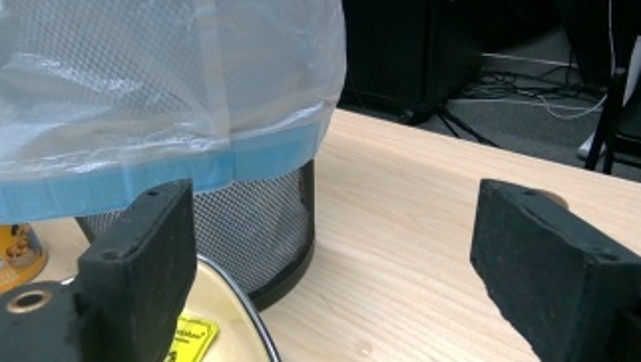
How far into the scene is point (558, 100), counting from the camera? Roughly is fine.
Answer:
About 80 in.
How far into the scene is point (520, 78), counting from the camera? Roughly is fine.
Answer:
About 90 in.
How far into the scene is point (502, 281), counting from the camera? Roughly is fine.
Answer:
About 4 in.
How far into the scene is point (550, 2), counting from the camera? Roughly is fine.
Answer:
About 82 in.
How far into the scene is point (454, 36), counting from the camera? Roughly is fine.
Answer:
About 73 in.
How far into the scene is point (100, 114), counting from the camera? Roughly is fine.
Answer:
About 8 in.
